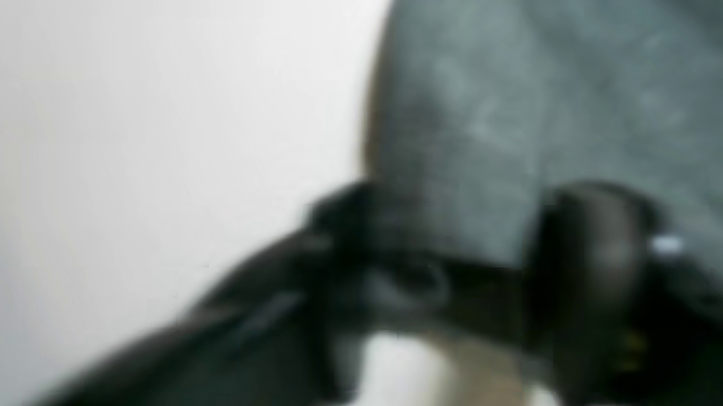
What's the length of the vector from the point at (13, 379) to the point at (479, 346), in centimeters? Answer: ~9 cm
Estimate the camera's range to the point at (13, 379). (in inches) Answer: ~5 in
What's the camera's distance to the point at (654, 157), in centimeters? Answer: ~12 cm
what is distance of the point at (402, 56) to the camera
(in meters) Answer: ~0.12 m
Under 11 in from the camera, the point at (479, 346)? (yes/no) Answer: Yes
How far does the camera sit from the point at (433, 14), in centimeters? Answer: ~12 cm
